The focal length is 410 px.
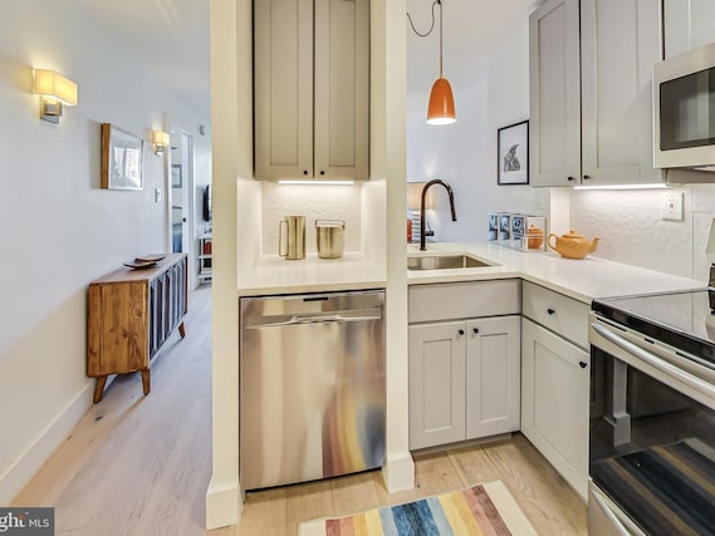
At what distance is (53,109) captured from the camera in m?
2.07

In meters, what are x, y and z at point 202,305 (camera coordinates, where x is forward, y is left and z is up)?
(4.94, 1.84, -0.45)

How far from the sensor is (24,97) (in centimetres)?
193

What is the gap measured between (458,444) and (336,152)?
1.54 meters

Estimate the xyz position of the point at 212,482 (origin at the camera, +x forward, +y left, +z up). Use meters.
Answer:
(1.59, 0.55, -0.82)

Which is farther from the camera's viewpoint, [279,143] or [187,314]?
[187,314]

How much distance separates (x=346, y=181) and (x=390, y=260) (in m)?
0.57

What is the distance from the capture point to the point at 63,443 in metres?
2.15

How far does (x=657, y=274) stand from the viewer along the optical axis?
5.95ft

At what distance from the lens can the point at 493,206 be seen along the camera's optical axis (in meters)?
3.20

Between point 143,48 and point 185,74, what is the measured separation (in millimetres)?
697

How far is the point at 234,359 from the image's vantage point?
160 cm

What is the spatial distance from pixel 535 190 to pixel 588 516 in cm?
185

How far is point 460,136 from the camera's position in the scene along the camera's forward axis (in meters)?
4.43

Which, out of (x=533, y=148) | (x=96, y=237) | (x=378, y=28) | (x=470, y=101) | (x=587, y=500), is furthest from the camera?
(x=470, y=101)

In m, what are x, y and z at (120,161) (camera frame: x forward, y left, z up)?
(2.99, 1.70, 0.77)

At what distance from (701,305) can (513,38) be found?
2.31m

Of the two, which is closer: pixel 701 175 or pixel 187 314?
pixel 701 175

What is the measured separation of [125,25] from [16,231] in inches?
67.6

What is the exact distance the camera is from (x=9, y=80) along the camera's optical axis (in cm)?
182

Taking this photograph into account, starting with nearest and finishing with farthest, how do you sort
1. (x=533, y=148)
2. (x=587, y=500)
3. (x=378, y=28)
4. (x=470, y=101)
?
1. (x=587, y=500)
2. (x=378, y=28)
3. (x=533, y=148)
4. (x=470, y=101)

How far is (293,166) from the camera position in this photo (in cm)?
195

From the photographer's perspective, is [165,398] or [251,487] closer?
[251,487]
